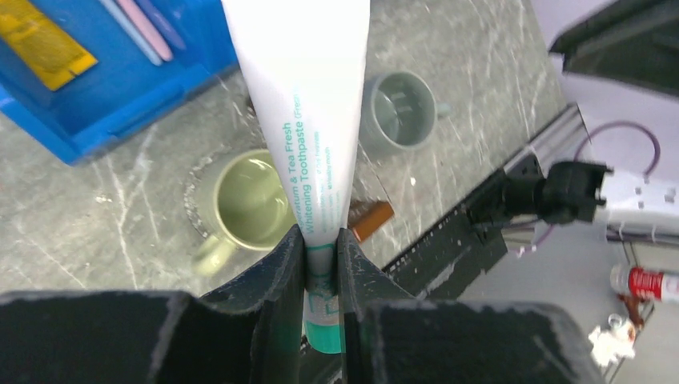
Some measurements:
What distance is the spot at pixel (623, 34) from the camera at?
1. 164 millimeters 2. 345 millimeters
1. 164 millimeters

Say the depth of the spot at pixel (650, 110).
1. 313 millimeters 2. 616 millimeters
2. 616 millimeters

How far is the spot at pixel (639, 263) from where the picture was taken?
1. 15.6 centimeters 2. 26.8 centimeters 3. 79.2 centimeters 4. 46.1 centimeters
3. 79.2 centimeters

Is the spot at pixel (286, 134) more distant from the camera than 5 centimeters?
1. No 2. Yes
2. Yes

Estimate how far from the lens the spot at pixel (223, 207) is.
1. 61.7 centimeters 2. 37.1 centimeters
2. 37.1 centimeters

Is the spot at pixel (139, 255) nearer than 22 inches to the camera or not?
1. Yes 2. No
1. Yes

